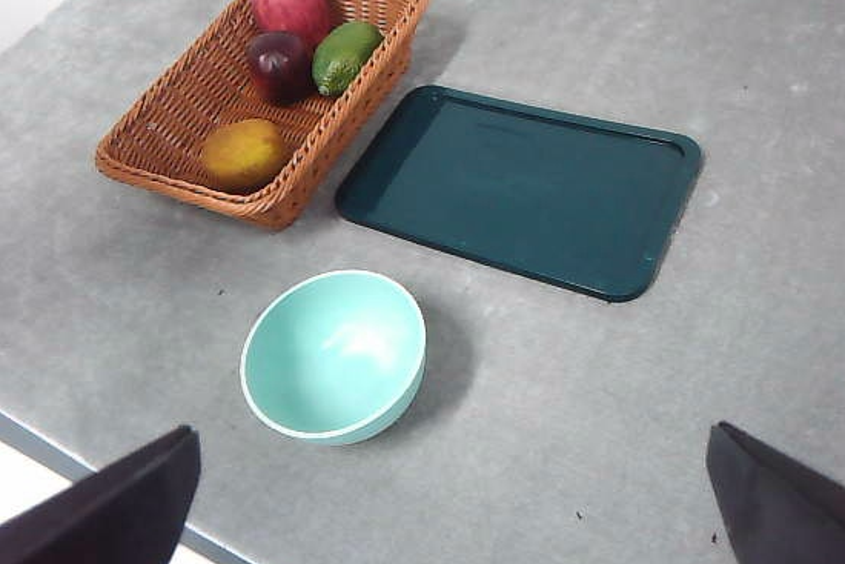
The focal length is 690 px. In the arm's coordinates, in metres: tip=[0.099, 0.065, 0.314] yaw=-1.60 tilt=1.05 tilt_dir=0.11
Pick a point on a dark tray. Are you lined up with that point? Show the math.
Dark tray: pixel (552, 197)
Where the gripper would land if it went straight down: below the picture
Error right in the picture ≈ 0.012 m
Error up in the picture ≈ 0.334 m
Picture right, in the arm's axes = (cos(yaw), sin(yaw)) = (cos(-1.60), sin(-1.60)) = (-0.029, -1.000)
Picture up, in the arm's axes = (-sin(yaw), cos(yaw)) = (1.000, -0.029)
Move = error right × picture right + error up × picture up = 0.012 × (-0.029, -1.000) + 0.334 × (1.000, -0.029) = (0.334, -0.022) m
Goal = tip + move = (0.099, 0.065) + (0.334, -0.022) = (0.433, 0.043) m
Distance to move = √(0.334² + (-0.022)²) = 0.335 m
Lined up (within 0.02 m)? 0.335 ≥ 0.02, so no
